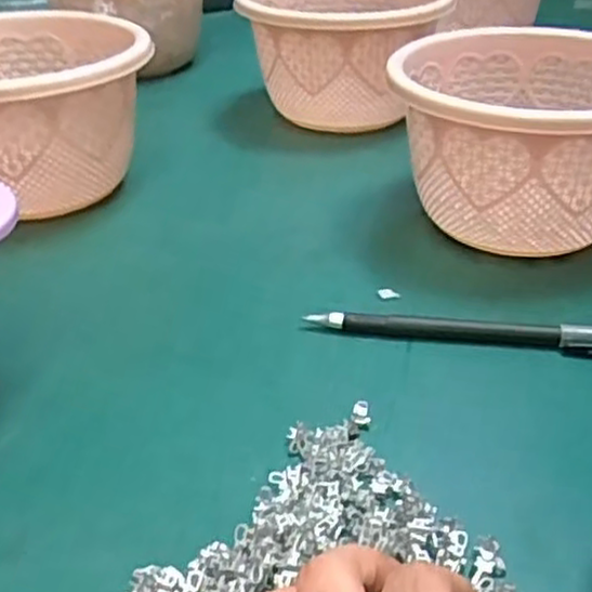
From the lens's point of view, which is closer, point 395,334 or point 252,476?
point 252,476

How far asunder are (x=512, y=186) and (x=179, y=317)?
0.17 meters

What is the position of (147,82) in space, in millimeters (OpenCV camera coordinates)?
(-123, -177, 664)

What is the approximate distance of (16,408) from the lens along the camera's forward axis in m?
0.32

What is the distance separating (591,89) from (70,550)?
0.37 m

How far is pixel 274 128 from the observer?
562mm

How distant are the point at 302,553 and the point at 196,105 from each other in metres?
0.43

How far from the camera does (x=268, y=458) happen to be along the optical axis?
0.28 meters

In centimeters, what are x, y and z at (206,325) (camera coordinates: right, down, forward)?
(-4.1, 1.4, 36.4)

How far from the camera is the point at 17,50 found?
0.49 metres

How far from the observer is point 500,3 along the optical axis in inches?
26.09

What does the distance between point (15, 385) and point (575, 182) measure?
26.1cm

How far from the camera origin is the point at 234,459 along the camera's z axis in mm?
288

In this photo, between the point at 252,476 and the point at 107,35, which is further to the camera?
the point at 107,35

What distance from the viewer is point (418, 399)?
0.31 meters

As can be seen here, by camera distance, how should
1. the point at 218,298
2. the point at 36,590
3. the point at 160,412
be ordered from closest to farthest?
the point at 36,590 → the point at 160,412 → the point at 218,298

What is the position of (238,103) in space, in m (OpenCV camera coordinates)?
(-0.043, -0.146, 0.603)

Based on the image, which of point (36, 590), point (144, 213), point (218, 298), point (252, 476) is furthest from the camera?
point (144, 213)

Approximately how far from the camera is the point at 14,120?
39.4 cm

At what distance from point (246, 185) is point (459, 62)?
145mm

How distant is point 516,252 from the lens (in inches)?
15.65

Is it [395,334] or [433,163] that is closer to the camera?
[395,334]
